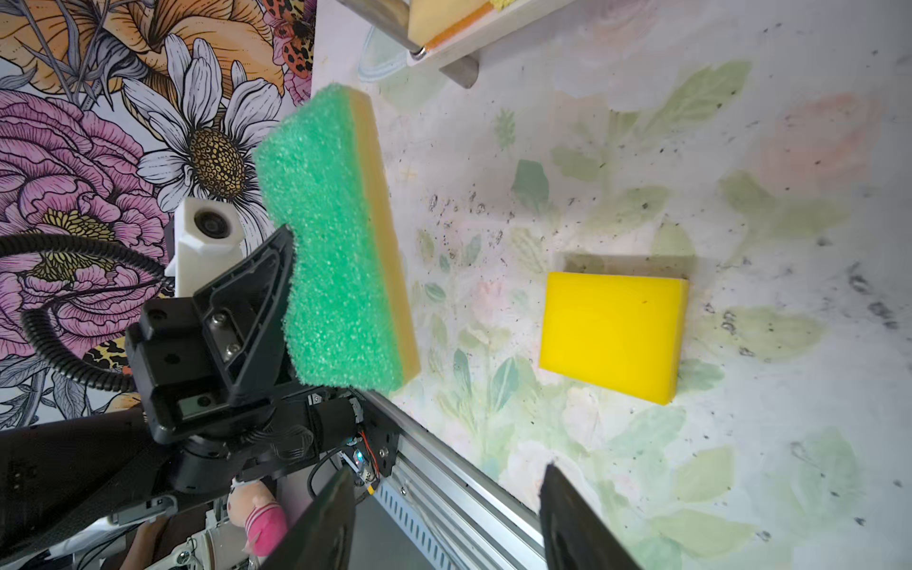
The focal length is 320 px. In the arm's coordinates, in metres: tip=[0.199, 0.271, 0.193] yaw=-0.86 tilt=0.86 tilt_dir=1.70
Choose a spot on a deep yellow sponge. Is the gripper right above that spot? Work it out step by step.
Deep yellow sponge: pixel (612, 329)
Where the gripper would land: (620, 376)
Error right in the picture ≈ -0.006 m
Error up in the picture ≈ 0.029 m
Picture right, in the arm's axes = (cos(yaw), sin(yaw)) = (cos(-0.86), sin(-0.86)) = (0.652, -0.758)
Picture up, in the arm's axes = (-sin(yaw), cos(yaw)) = (0.758, 0.652)
Move = error right × picture right + error up × picture up = -0.006 × (0.652, -0.758) + 0.029 × (0.758, 0.652) = (0.018, 0.023) m
Goal = tip + move = (0.199, 0.271) + (0.018, 0.023) = (0.217, 0.294) m
Length of the move = √(0.018² + 0.023²) = 0.029 m
Lined up (within 0.02 m)? 0.029 ≥ 0.02, so no
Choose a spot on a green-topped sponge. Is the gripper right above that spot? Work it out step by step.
Green-topped sponge: pixel (349, 331)
Where the gripper would land: (620, 376)
Error right in the picture ≈ -0.066 m
Error up in the picture ≈ 0.036 m
Picture right, in the arm's axes = (cos(yaw), sin(yaw)) = (cos(-0.86), sin(-0.86)) = (0.652, -0.758)
Picture up, in the arm's axes = (-sin(yaw), cos(yaw)) = (0.758, 0.652)
Move = error right × picture right + error up × picture up = -0.066 × (0.652, -0.758) + 0.036 × (0.758, 0.652) = (-0.016, 0.074) m
Goal = tip + move = (0.199, 0.271) + (-0.016, 0.074) = (0.183, 0.345) m
Length of the move = √((-0.016)² + 0.074²) = 0.076 m
Lined up (within 0.02 m)? 0.076 ≥ 0.02, so no
